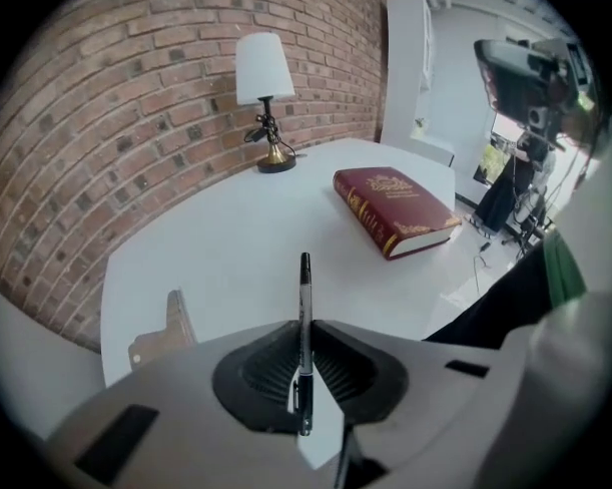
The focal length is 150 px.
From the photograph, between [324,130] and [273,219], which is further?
[324,130]

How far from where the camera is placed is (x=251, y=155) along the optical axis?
482 mm

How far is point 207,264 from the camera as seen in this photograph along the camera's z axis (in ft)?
0.71

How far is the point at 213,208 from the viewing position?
0.33 m

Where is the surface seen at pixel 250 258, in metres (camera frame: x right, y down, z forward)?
(-0.084, 0.021, 0.221)

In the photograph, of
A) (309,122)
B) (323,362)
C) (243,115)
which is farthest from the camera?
(309,122)

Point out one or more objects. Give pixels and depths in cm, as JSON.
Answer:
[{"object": "book", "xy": [396, 209], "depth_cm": 20.8}, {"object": "pen", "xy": [304, 317], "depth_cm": 10.4}]

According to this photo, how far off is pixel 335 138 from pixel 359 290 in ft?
2.91

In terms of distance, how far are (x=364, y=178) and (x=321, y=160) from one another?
0.28 m

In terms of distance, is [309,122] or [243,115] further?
[309,122]

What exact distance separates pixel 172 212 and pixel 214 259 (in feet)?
0.93

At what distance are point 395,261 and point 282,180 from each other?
1.101ft

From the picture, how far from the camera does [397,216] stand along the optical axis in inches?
7.78

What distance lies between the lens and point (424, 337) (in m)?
0.13

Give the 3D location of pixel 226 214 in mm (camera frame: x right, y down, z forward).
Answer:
(-173, -65, 303)

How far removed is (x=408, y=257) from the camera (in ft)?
0.67

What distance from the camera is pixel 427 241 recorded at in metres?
0.19

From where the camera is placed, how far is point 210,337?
14.5 centimetres
